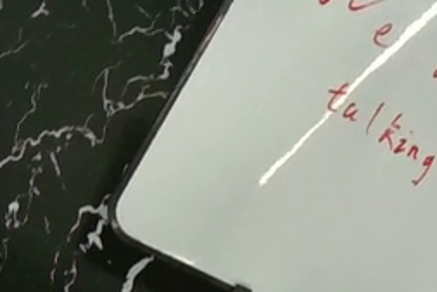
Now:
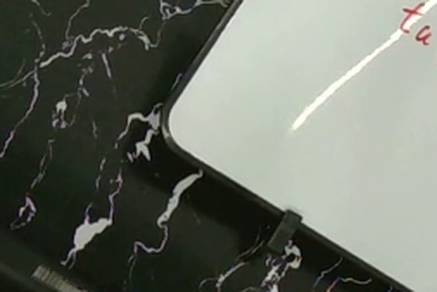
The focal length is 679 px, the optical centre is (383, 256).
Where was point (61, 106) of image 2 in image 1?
[13, 206]
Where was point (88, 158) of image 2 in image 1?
[42, 253]
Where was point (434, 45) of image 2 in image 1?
[361, 120]
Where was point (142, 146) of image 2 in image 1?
[94, 236]
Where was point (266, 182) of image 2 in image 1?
[214, 260]
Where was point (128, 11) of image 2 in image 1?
[73, 111]
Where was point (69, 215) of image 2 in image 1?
out of view
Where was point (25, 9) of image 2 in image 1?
out of view
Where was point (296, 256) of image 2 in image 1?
out of view
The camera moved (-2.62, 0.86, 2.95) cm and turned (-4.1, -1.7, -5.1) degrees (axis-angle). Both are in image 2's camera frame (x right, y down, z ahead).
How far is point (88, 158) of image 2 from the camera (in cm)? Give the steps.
Match in image 1: (42, 253)
Lens distortion: small
With the camera's turn undone = (42, 253) rotated by (4.1, 1.7, 5.1) degrees = (69, 176)
Parallax in x = 69 - 88 = -19 px
Pixels from centre = 69 - 383 = -314 px
Depth = (focal length * move right - pixels from centre * move ahead) / parallax = (679 * (-2.62) - (-314) * 2.95) / (-19) = (-1778.98 - (-926.3)) / (-19) = -852.68 / (-19) = 44.9 cm
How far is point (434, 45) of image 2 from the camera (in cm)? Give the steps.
Match in image 1: (361, 120)
Lens distortion: small
With the camera's turn undone = (361, 120) rotated by (4.1, 1.7, 5.1) degrees = (395, 68)
Parallax in x = 395 - 434 = -39 px
Pixels from centre = 395 - 383 = 12 px
Depth = (focal length * move right - pixels from centre * move ahead) / parallax = (679 * (-2.62) - 12 * 2.95) / (-39) = (-1778.98 - 35.4) / (-39) = -1814.38 / (-39) = 46.5 cm
